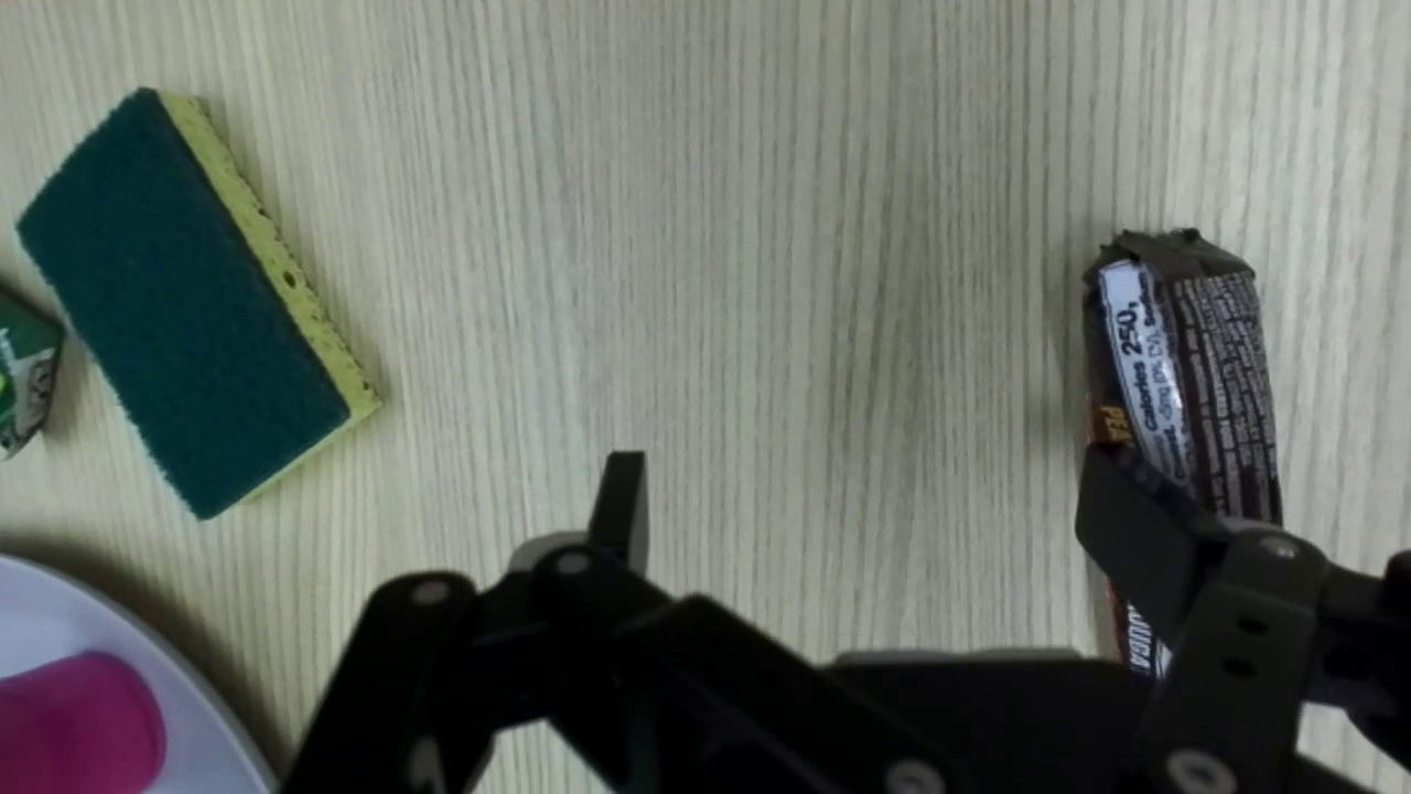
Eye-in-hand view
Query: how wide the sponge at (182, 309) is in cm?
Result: About 6.9 centimetres
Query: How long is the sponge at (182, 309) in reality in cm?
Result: About 11.3 centimetres
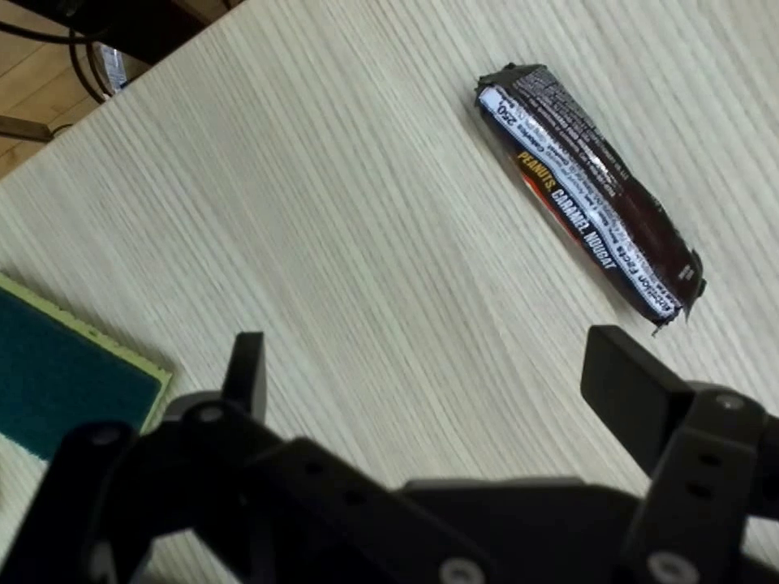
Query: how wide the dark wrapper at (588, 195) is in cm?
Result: About 3.3 centimetres
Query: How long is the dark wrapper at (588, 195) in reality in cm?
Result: About 12.3 centimetres
